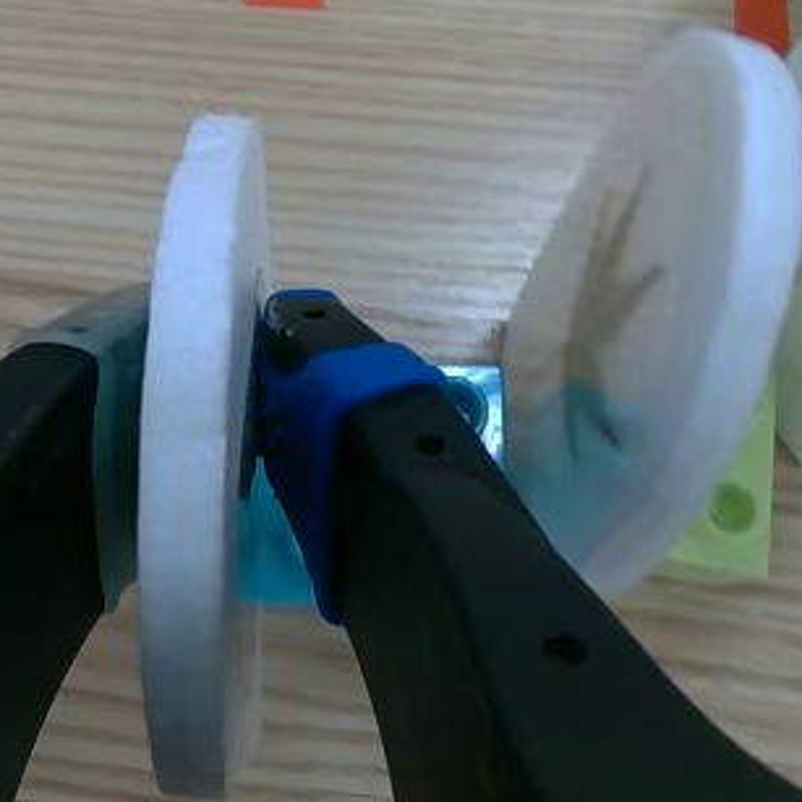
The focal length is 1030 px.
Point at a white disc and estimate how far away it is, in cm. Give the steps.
Pixel: (207, 210)
Edges: (192, 792), (210, 116)
Apparent size = sqrt((210 - 192)^2 + (792 - 116)^2) = 676 px
True size: about 6.1 cm
Distance = focal length * true size / apparent size = 1030 * 6.1 / 676 = 9.3 cm
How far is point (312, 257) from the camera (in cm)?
18.4
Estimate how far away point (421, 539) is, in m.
0.078
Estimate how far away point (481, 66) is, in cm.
19.7
